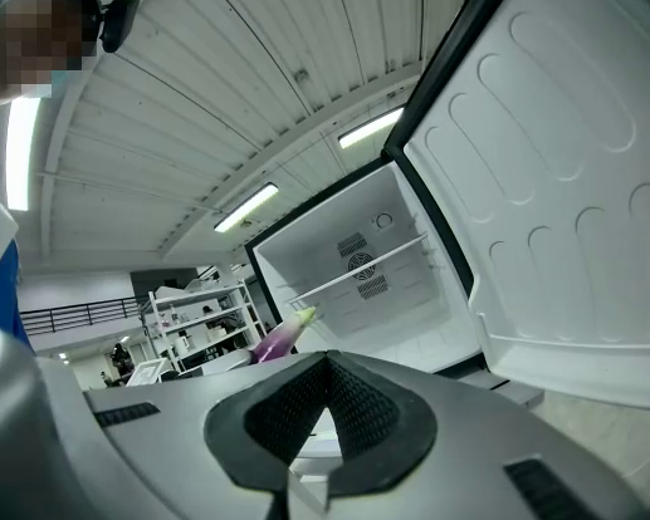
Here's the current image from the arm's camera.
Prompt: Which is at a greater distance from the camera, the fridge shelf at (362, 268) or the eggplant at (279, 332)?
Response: The fridge shelf

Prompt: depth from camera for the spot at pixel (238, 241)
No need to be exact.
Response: 13 ft

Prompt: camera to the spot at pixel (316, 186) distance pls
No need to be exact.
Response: 12 ft

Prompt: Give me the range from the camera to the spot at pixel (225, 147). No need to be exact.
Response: 6 ft

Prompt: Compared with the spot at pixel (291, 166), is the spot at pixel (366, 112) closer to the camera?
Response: Yes

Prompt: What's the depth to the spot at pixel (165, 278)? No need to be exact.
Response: 12 ft

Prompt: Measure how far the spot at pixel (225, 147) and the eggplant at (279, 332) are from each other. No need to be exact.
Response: 8 ft

